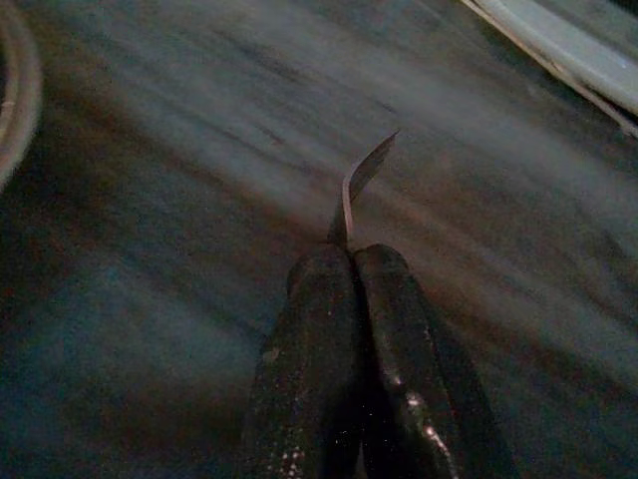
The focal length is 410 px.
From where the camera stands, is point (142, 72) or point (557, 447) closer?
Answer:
Point (557, 447).
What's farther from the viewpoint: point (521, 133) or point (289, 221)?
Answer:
Point (521, 133).
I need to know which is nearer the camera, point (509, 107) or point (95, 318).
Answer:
Point (95, 318).
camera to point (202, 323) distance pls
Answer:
Approximately 96mm.
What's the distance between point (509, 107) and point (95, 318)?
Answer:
Approximately 192mm.
